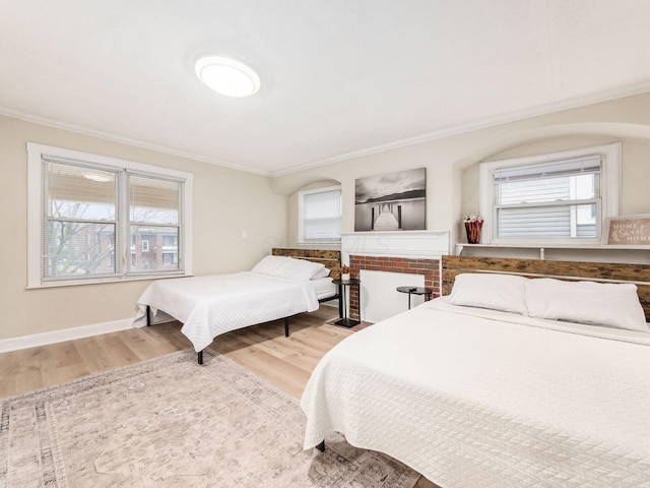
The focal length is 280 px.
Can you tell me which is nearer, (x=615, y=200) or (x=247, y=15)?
(x=247, y=15)

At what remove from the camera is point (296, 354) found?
2.85 meters

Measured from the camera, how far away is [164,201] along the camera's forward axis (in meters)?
3.94

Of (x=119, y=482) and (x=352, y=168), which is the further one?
(x=352, y=168)

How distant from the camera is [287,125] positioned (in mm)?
3047

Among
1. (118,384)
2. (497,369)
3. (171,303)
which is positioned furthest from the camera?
(171,303)

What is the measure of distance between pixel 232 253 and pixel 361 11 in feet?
12.6

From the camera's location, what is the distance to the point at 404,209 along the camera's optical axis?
3529mm

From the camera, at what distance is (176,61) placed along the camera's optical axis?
193 centimetres

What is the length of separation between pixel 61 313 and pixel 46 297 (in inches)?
9.1

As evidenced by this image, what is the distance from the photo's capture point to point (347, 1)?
1460 millimetres

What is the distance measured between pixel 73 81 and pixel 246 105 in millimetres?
1321

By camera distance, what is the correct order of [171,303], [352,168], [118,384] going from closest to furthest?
[118,384] < [171,303] < [352,168]

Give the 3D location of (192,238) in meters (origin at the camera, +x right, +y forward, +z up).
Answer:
(-1.96, 4.14, 0.08)

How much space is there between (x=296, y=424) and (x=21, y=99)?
11.9ft

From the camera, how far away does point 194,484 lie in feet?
4.42

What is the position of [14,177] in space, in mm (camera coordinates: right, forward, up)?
(-3164, 2857, 678)

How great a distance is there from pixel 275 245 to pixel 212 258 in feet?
4.21

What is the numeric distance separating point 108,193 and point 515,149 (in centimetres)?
479

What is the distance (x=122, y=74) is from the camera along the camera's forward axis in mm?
2109

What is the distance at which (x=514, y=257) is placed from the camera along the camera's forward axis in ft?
9.84

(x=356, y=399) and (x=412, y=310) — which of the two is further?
(x=412, y=310)

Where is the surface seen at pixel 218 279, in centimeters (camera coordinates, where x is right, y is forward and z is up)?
(-149, 393, -49)
